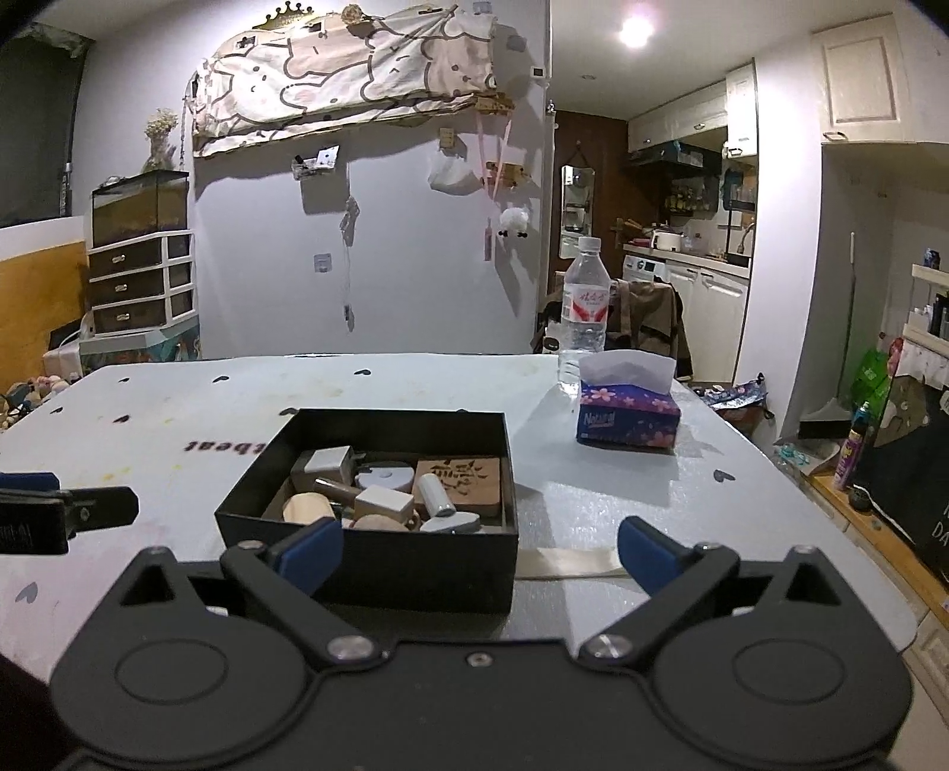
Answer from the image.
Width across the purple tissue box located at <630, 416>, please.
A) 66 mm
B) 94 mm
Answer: A
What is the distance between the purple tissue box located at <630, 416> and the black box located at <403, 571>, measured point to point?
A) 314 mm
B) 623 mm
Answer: A
